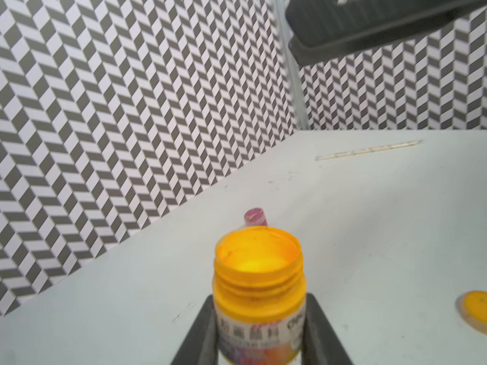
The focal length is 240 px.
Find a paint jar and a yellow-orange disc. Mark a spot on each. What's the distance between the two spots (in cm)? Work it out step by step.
Paint jar: pixel (259, 286), depth ≈ 7.1 cm
Yellow-orange disc: pixel (484, 310), depth ≈ 20.1 cm
Difference in the image plane ≈ 20.7 cm
Depth difference = 20.1 − 7.1 = 13.0 cm
Distance = √(difference in the image plane² + depth difference²) = √(20.7² + 13.0²) = 24.4 cm
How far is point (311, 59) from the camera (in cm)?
9.7
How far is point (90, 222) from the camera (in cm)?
49.5
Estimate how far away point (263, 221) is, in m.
0.39
